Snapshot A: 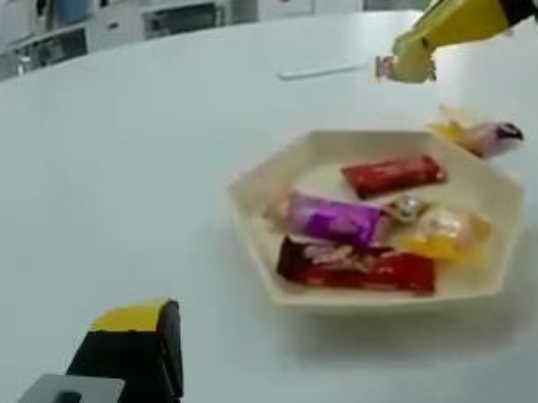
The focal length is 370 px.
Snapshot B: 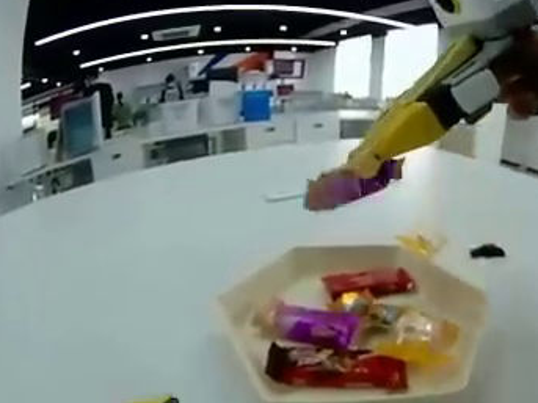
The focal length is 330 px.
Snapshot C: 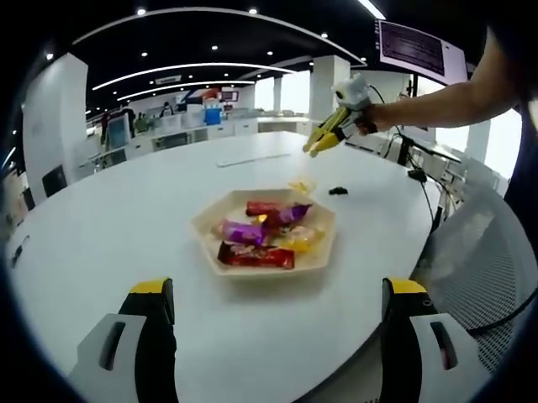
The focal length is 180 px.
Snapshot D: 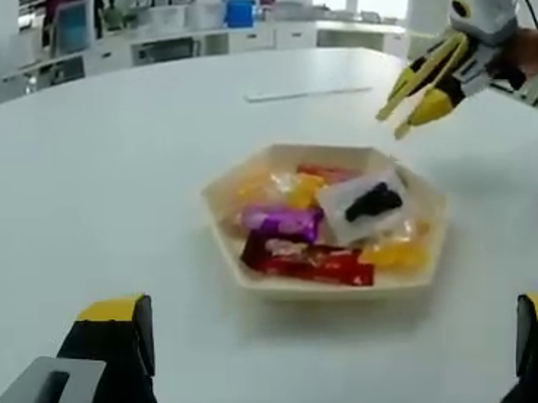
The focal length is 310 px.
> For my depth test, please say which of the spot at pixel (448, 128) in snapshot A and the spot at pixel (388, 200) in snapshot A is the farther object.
The spot at pixel (448, 128) in snapshot A.
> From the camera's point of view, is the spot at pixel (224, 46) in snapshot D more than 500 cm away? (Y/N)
N.
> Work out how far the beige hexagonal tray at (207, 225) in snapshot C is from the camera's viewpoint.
26.0 cm.
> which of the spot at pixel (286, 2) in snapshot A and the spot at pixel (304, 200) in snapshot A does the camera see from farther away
The spot at pixel (286, 2) in snapshot A.
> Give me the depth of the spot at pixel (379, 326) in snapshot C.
13.3 cm.
